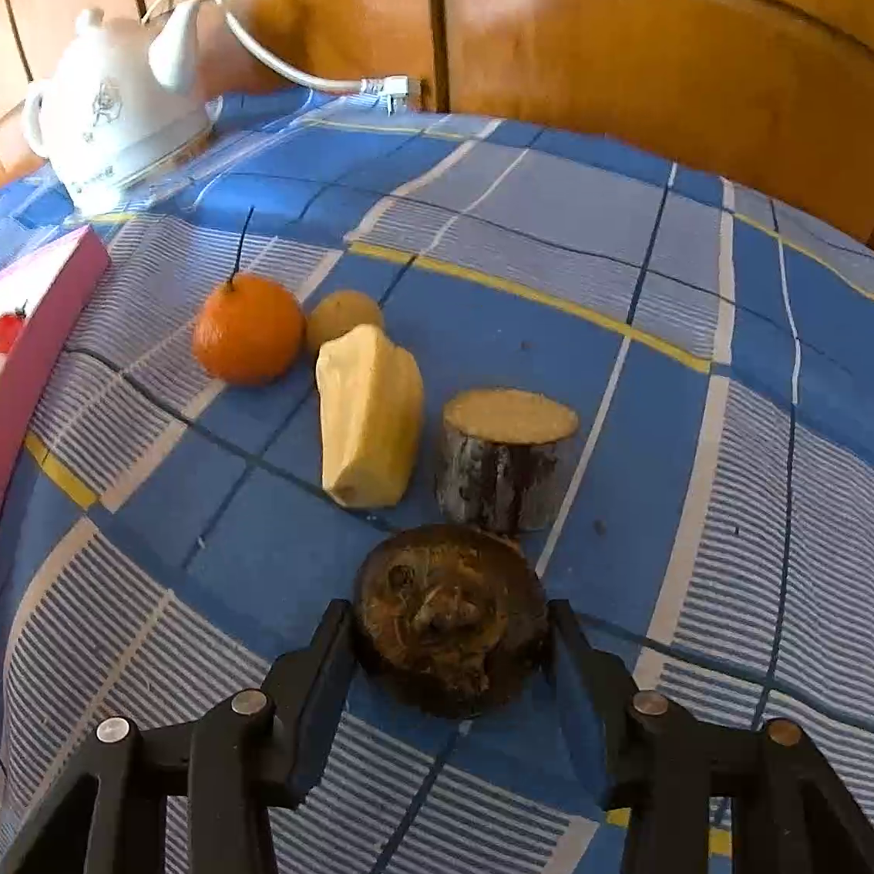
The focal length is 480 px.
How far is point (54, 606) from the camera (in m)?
0.11
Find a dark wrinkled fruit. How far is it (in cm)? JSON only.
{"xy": [451, 623], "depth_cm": 9.8}
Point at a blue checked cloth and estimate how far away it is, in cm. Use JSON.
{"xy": [815, 516], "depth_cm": 13.2}
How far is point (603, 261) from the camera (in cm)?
19.0
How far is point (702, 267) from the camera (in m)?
0.19
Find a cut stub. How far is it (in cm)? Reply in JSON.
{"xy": [502, 439], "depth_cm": 10.9}
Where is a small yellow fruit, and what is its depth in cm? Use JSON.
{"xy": [348, 307], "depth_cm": 15.3}
